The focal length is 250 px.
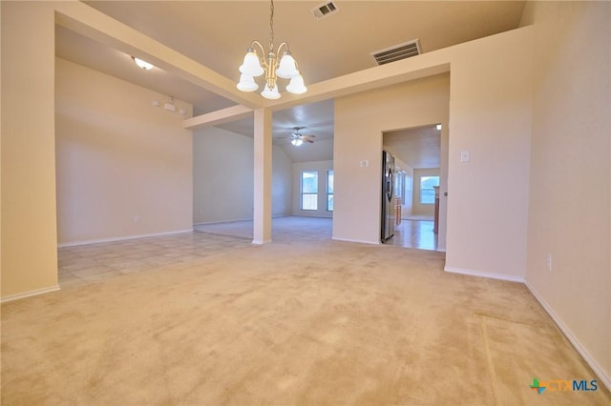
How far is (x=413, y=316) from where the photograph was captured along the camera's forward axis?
183 cm

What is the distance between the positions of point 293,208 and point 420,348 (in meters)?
10.1

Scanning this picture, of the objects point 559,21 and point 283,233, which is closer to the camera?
point 559,21

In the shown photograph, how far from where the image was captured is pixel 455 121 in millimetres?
2900

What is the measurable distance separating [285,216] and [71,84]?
7.78m

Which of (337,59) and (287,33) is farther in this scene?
(337,59)

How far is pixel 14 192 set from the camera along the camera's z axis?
2.07 metres

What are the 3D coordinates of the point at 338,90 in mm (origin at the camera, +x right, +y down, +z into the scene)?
(490, -1685, 3666)

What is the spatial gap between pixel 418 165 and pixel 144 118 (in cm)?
1032

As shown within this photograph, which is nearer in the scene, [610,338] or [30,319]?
[610,338]

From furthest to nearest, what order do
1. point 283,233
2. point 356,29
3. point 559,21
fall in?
point 283,233, point 356,29, point 559,21

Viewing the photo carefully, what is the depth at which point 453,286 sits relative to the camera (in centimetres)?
246

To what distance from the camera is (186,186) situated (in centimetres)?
615

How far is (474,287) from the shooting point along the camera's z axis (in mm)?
2447

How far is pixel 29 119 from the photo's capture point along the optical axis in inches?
83.6

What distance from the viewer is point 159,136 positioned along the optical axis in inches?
220

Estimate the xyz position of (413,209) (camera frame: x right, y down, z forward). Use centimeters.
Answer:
(529, 30, 1202)

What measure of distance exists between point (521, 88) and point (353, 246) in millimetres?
3064

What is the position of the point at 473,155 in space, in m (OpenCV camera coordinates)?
(1.91, -0.54, 2.81)

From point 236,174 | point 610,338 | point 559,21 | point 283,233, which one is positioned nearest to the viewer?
point 610,338

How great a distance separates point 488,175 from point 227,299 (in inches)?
118

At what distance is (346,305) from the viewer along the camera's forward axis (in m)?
2.02

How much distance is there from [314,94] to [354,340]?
11.4 feet
